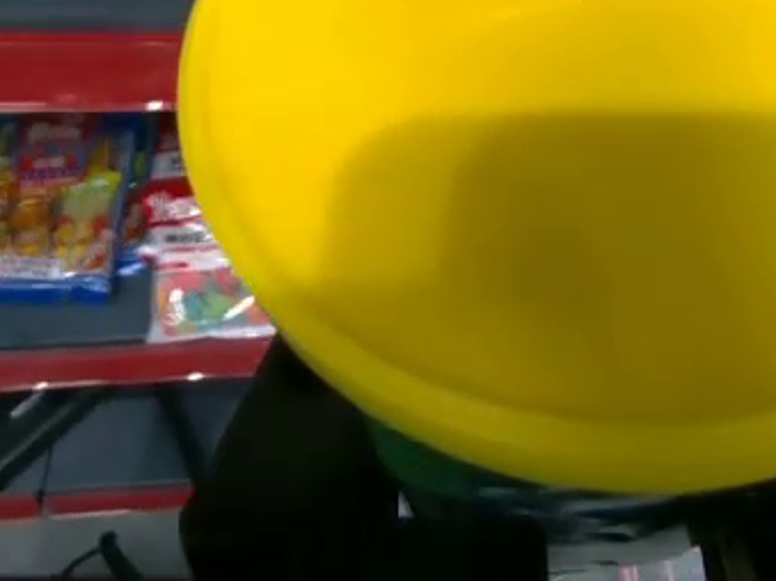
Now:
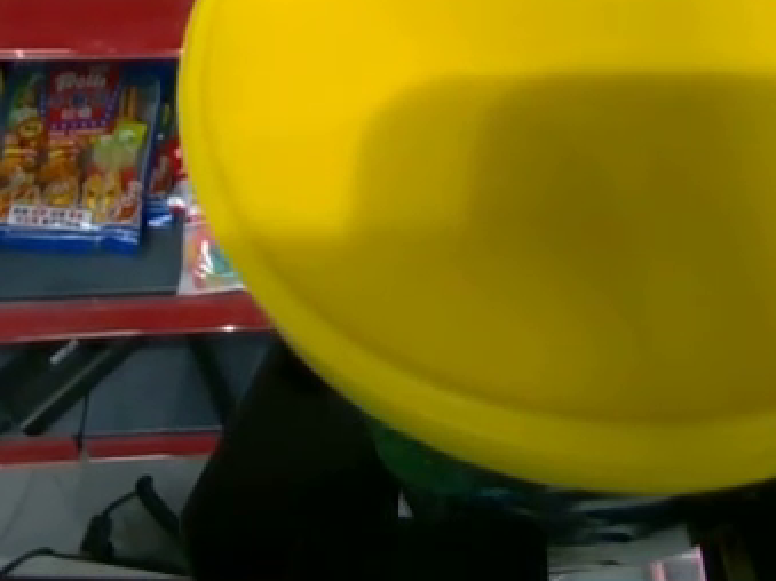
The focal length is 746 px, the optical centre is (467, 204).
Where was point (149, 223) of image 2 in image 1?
[120, 271]
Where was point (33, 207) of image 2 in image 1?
[3, 256]
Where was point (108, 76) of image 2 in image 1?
[82, 127]
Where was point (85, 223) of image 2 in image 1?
[55, 271]
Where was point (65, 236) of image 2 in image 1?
[34, 285]
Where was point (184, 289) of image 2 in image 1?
[153, 337]
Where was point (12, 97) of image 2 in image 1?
out of view
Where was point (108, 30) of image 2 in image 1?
[84, 84]
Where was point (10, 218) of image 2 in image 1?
out of view
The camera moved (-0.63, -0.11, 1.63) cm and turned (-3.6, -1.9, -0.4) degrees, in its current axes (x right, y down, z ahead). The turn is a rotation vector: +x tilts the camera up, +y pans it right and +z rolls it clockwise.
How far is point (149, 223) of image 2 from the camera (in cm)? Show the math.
Match in image 1: (120, 271)
Lens distortion: small
Without the rotation = (120, 271) rotated by (3.6, 1.9, 0.4) degrees = (151, 221)
Disparity in x = 151 - 149 = 2 px, too small to triangulate
Depth ~ 72.0 cm
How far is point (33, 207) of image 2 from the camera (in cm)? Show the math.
Match in image 1: (3, 256)
Lens distortion: small
Without the rotation = (3, 256) rotated by (3.6, 1.9, 0.4) degrees = (37, 205)
Disparity in x = 37 - 33 = 4 px, too small to triangulate
Depth ~ 69.5 cm
